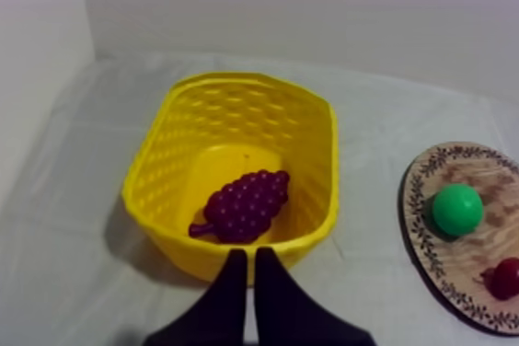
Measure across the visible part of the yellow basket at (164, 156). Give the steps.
Real span ≈ 19.2 cm
Edges: (125, 177), (338, 177)
Span in the image = 338 - 125 = 213 px
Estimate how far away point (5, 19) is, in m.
0.36
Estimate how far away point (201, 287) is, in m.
0.35
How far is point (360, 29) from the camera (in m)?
0.56
